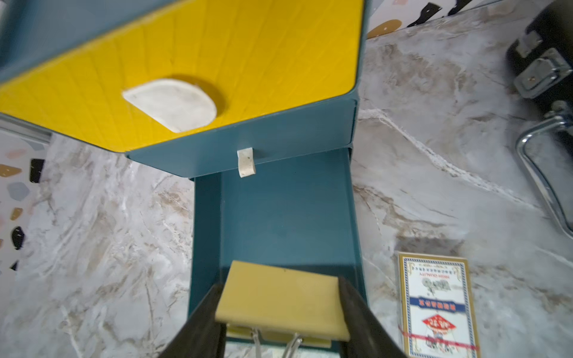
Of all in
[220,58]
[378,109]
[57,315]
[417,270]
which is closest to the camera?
[220,58]

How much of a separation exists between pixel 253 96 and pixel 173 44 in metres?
0.04

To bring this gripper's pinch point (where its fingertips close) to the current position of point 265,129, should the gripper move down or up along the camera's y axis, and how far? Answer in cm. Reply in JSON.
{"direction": "up", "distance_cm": 8.4}

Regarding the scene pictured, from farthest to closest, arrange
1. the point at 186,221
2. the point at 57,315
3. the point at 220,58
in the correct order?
the point at 57,315 → the point at 186,221 → the point at 220,58

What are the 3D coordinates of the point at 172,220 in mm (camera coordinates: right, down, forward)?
(-175, 63, 318)

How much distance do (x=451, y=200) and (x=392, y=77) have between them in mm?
163

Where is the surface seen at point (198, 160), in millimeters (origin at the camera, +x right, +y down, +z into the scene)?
(-78, -15, 186)

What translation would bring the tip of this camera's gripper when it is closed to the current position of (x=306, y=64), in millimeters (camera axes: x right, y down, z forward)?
(11, -101, 1)

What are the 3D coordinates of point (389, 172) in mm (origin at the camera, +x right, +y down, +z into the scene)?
(132, -6, 245)

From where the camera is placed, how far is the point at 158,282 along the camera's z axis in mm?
299

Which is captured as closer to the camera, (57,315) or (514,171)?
(514,171)

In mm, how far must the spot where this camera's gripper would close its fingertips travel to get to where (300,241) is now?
163

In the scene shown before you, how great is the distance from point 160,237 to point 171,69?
0.978ft

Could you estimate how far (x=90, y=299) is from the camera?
0.33 metres

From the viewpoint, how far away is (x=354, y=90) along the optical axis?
0.12 meters

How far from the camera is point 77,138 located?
135 mm

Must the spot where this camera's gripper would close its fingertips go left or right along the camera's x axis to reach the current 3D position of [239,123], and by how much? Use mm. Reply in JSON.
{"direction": "left", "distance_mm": 30}

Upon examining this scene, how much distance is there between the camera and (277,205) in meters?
0.27

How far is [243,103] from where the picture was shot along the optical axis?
117 mm

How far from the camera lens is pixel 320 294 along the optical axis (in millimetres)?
77

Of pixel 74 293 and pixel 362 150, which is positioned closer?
pixel 362 150

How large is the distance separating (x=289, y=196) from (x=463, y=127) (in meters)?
0.22

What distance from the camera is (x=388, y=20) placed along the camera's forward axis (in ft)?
0.97

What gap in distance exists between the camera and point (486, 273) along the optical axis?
198mm

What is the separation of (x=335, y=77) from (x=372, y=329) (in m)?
0.10

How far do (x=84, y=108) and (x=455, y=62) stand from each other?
0.37 meters

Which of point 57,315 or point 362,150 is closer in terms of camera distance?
point 362,150
